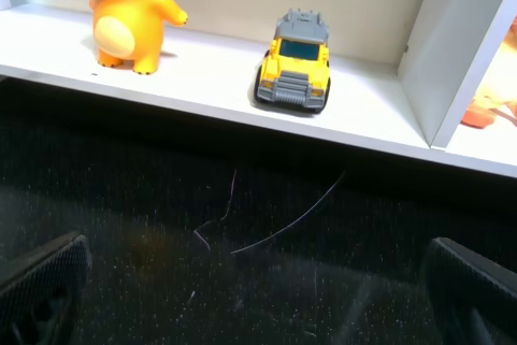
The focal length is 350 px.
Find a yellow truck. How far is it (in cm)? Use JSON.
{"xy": [297, 60], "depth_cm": 28.7}
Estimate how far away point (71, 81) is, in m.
0.322
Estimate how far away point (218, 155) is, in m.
0.405
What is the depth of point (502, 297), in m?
0.069
